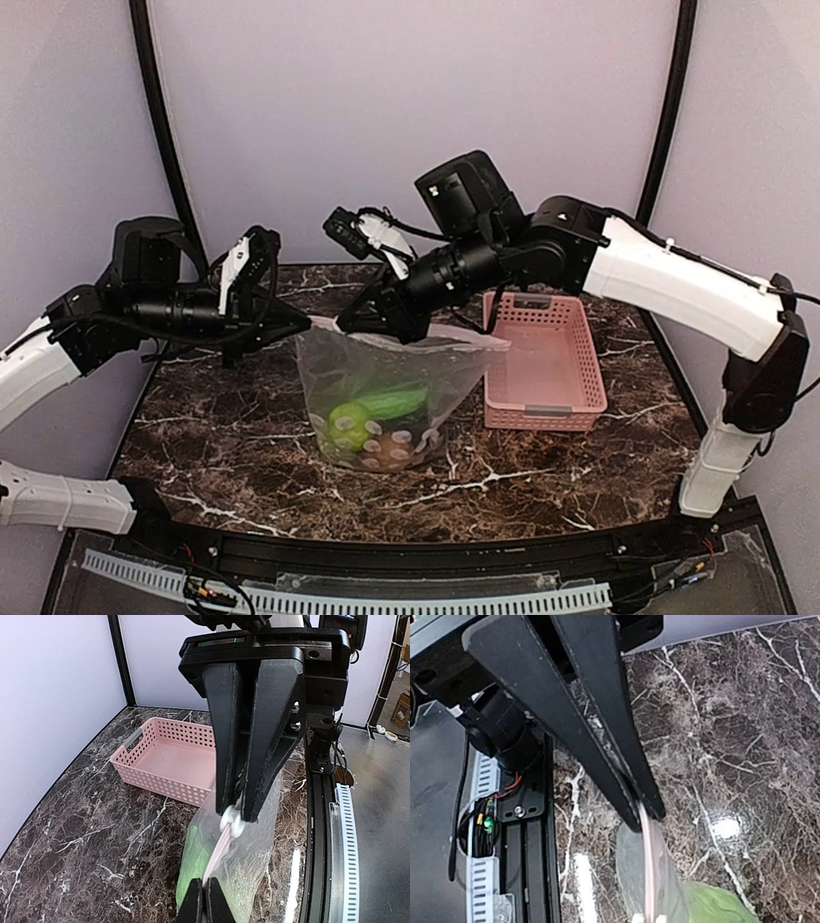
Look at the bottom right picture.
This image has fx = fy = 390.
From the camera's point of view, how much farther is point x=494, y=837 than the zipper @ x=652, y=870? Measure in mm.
About 387 mm.
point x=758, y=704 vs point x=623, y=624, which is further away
Point x=758, y=704.
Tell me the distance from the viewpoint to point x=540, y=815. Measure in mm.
About 490 mm.
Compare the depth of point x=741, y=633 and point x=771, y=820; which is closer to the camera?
Point x=771, y=820.
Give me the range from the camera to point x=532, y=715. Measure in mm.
About 110 mm.
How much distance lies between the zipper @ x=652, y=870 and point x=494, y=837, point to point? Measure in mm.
About 428 mm.
